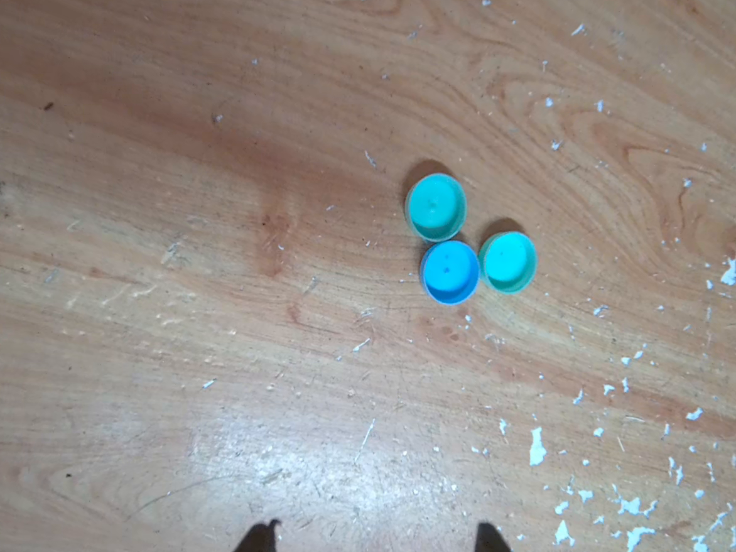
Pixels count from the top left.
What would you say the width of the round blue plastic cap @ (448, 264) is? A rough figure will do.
Something like 3 centimetres.

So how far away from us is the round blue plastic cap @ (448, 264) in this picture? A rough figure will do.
Maybe 19 centimetres.

